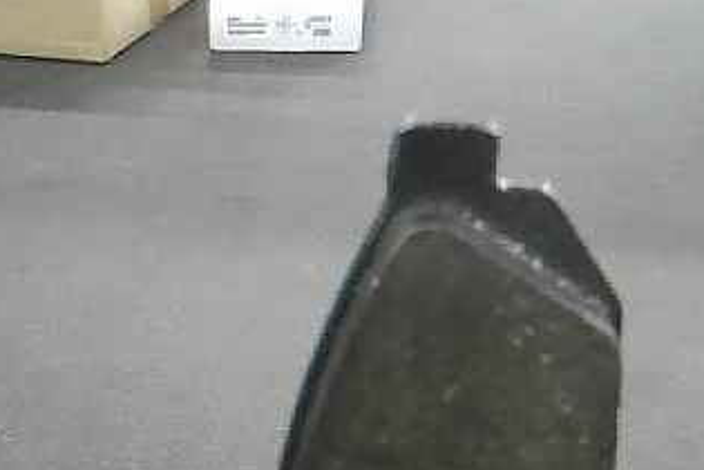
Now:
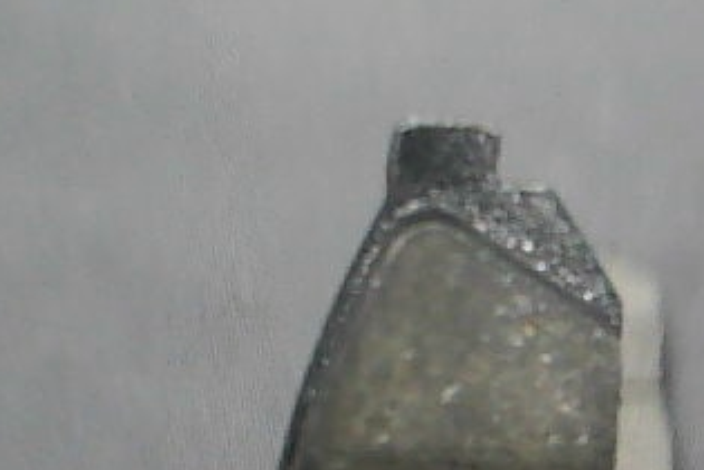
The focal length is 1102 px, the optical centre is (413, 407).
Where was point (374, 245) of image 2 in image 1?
moved
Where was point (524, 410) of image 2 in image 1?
moved
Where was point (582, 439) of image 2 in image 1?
moved
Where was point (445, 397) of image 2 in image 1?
moved
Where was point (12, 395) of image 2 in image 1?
out of view
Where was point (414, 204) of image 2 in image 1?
moved
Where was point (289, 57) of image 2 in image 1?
[263, 446]
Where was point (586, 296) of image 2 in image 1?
moved
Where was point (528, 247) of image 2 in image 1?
moved
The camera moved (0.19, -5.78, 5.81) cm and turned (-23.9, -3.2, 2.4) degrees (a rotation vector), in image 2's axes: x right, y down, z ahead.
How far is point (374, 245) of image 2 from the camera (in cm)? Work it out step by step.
In image 1: it moved, so can't triangulate
Depth ≈ 11.5 cm
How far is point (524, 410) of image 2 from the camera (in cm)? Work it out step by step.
In image 1: it moved, so can't triangulate
Depth ≈ 11.4 cm
